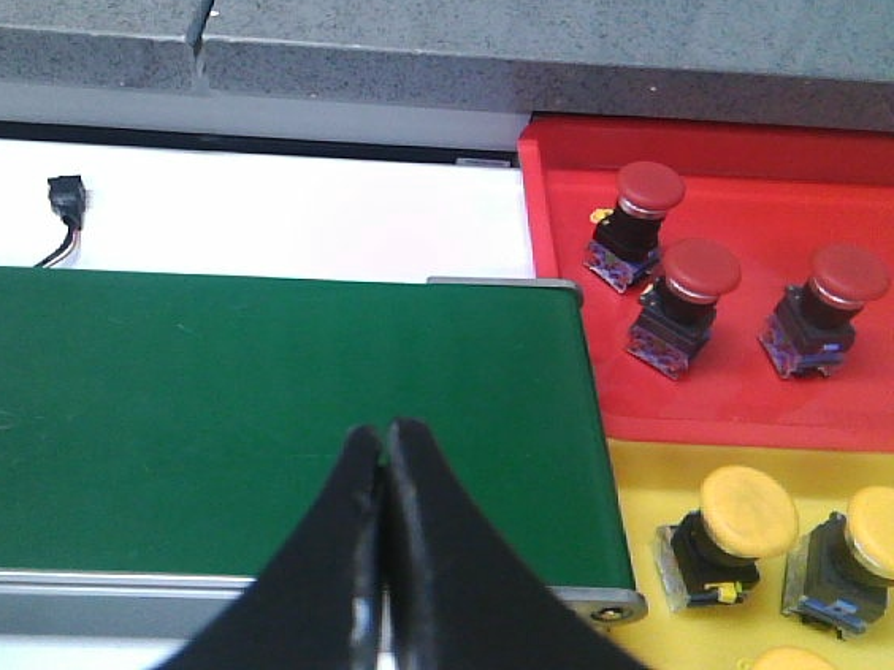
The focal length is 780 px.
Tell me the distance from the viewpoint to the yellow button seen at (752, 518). 12.0 in
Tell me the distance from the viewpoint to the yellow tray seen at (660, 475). 15.3 in
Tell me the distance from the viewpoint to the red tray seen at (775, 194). 21.4 in
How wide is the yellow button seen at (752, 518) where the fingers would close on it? 1.4 in
